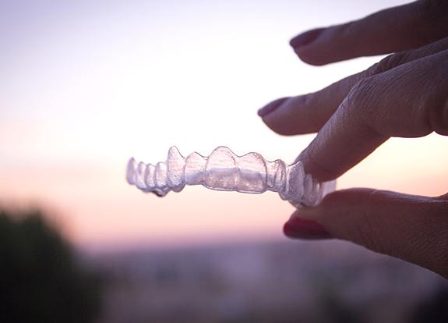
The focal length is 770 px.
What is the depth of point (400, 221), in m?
0.222
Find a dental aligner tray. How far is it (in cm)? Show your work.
Pixel: (229, 175)
Endpoints: (128, 167), (335, 184)
Size in the image = √((335 - 128)² + (184 - 167)²) = 208 px
Physical size ≈ 5.9 cm
Depth = focal length · physical size / size in the image = 770 · 5.9 / 208 = 21.8 cm
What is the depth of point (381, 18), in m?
0.251
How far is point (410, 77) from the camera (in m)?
0.187
